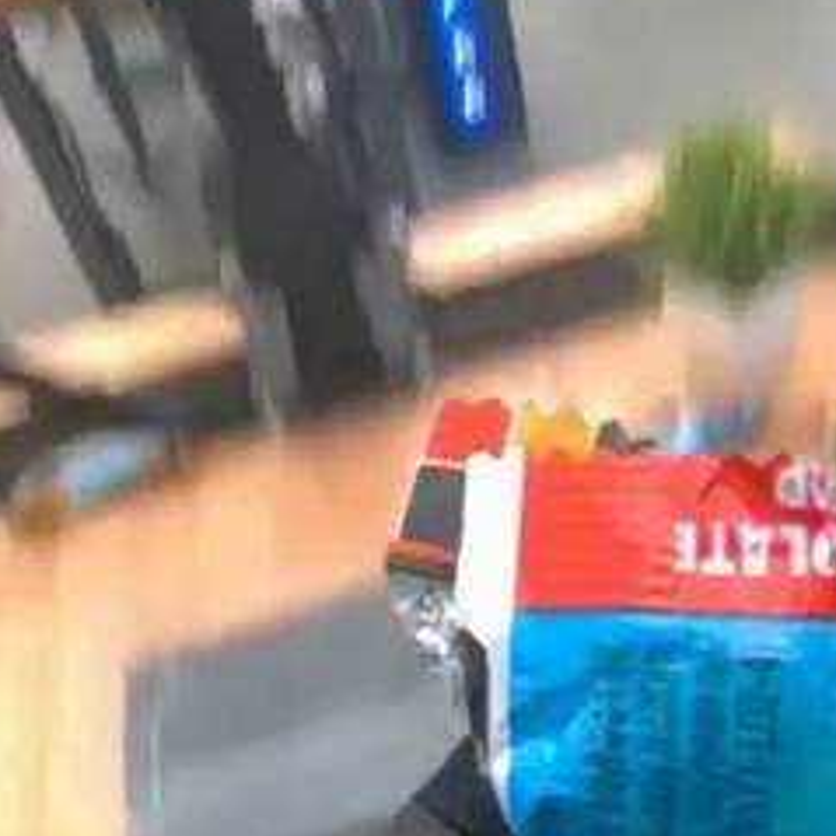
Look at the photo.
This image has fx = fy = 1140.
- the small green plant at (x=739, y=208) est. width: 9cm.
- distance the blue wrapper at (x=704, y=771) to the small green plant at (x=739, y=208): 62cm.
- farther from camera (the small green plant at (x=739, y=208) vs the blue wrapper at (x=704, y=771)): The small green plant.
